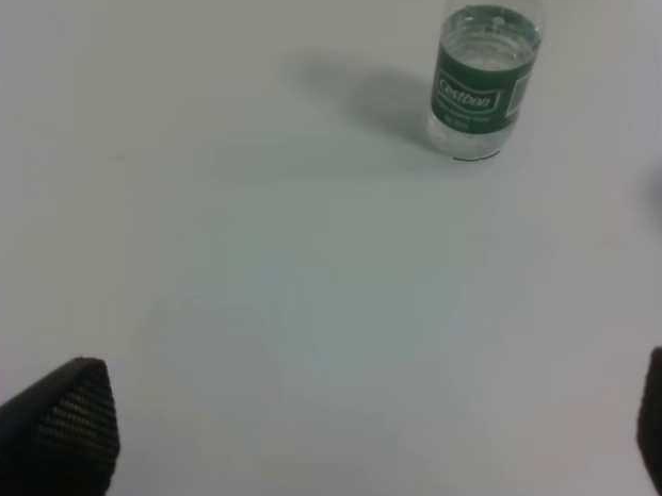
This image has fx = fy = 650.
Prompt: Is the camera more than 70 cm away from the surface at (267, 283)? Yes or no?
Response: No

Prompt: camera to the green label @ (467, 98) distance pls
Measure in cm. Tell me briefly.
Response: That's 38.3 cm.

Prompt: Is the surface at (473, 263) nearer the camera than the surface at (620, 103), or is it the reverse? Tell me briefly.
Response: the surface at (473, 263)

